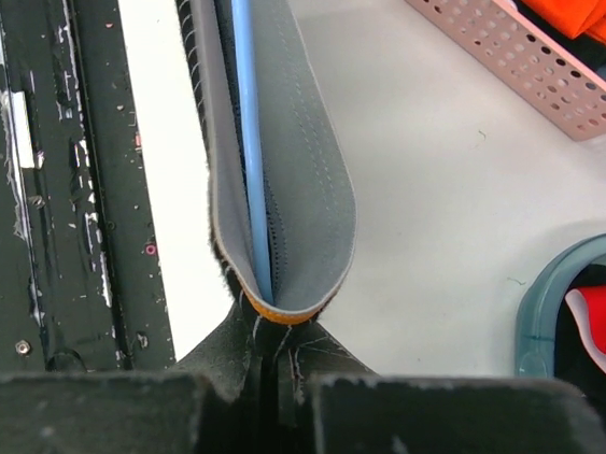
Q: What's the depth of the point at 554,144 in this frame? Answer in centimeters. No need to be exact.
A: 44 centimeters.
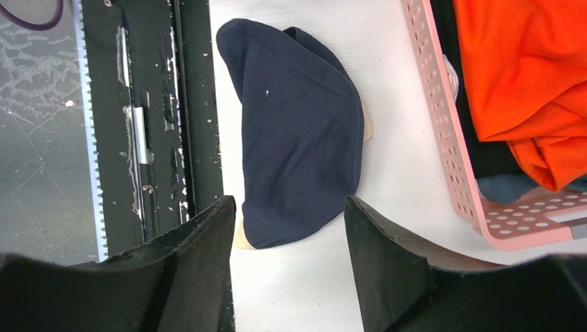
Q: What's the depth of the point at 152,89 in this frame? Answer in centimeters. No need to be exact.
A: 36 centimeters.
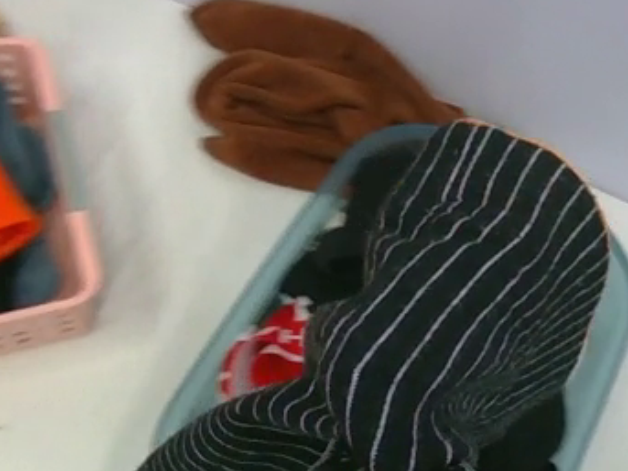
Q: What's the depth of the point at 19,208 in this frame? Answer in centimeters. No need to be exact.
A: 56 centimeters.
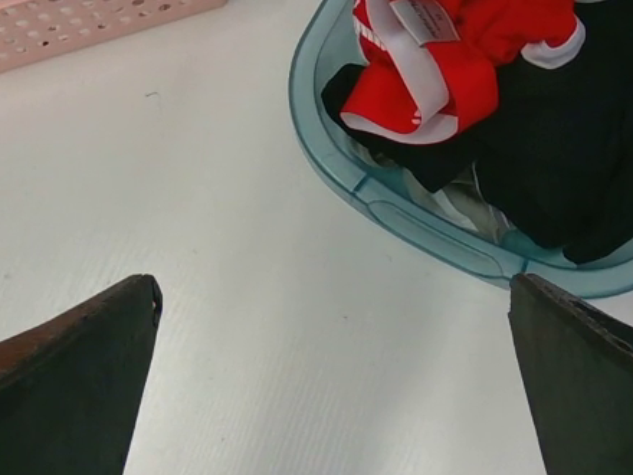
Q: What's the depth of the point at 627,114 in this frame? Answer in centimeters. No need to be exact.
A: 34 centimeters.
